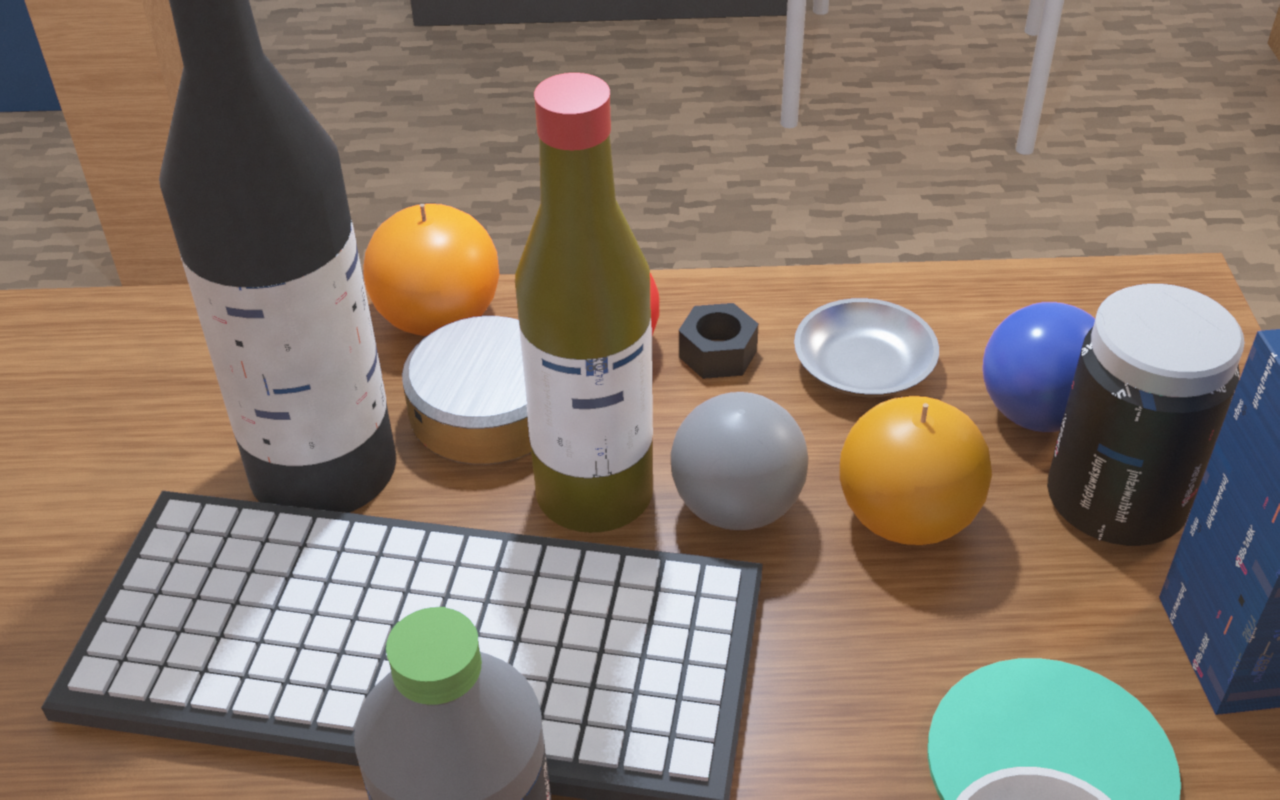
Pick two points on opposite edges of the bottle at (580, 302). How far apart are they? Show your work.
Physical size ≈ 5.8 cm
Edge pixels: (517, 305), (650, 300)
Size in the image = sqrt((650 - 517)^2 + (305 - 300)^2) = 133 px
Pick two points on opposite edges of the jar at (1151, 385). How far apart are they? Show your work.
Physical size ≈ 12.5 cm
Edge pixels: (1095, 537), (1187, 289)
Size in the image = sqrt((1187 - 1095)^2 + (537 - 289)^2) = 265 px
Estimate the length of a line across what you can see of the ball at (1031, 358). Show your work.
Physical size ≈ 6.2 cm
Edge pixels: (1012, 420), (1050, 302)
Size in the image = sqrt((1050 - 1012)^2 + (420 - 302)^2) = 124 px
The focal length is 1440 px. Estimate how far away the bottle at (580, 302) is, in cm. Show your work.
Depth = focal length * physical size / size in the image = 1440 * 5.8 / 133 = 62.8 cm
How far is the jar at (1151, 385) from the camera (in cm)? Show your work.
Depth = focal length * physical size / size in the image = 1440 * 12.5 / 265 = 67.9 cm
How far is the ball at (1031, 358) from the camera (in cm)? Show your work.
Depth = focal length * physical size / size in the image = 1440 * 6.2 / 124 = 72.0 cm
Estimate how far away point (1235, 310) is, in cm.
82.4
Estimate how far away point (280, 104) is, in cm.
58.9
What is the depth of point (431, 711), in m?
0.474
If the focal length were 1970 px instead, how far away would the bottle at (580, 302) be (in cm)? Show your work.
Depth = focal length * physical size / size in the image = 1970 * 5.8 / 133 = 85.9 cm
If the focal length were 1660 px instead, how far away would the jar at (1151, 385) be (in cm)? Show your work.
Depth = focal length * physical size / size in the image = 1660 * 12.5 / 265 = 78.3 cm
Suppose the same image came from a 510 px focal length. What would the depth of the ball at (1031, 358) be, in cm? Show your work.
Depth = focal length * physical size / size in the image = 510 * 6.2 / 124 = 25.5 cm
